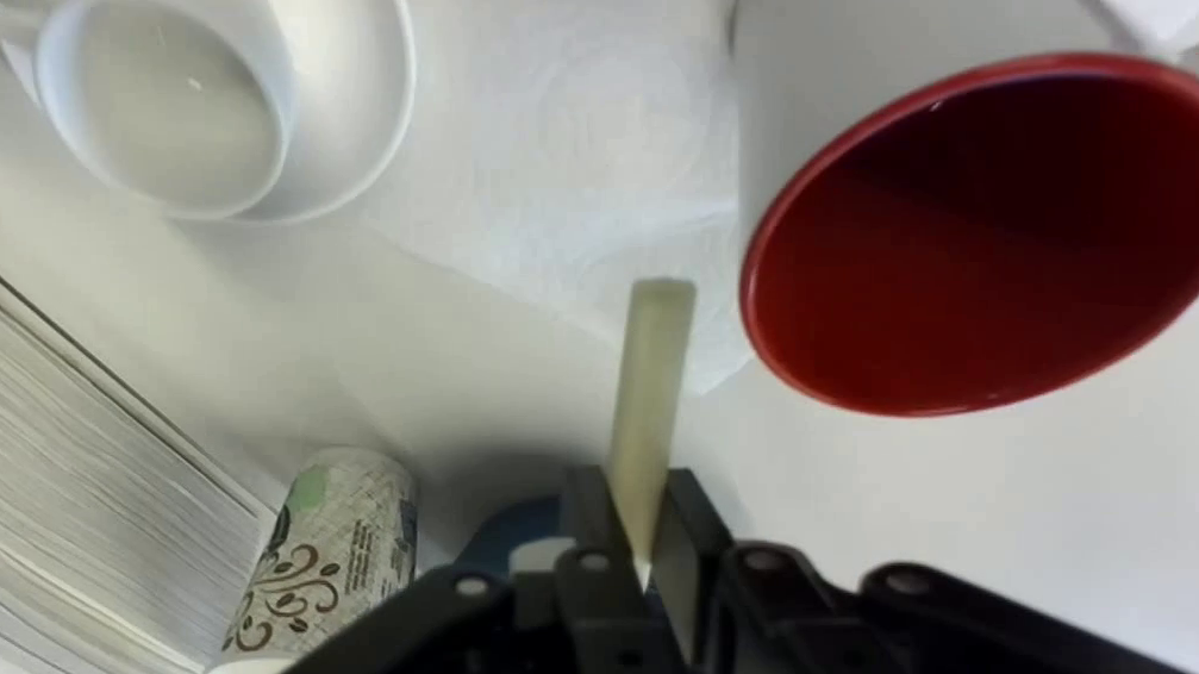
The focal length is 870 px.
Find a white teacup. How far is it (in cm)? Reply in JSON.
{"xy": [162, 87], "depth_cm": 22.6}
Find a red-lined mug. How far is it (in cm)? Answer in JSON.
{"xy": [987, 155], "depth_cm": 20.1}
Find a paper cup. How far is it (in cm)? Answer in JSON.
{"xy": [336, 560], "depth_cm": 36.5}
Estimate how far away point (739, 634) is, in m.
0.119
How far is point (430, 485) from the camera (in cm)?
43.3
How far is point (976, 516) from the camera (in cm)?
40.2
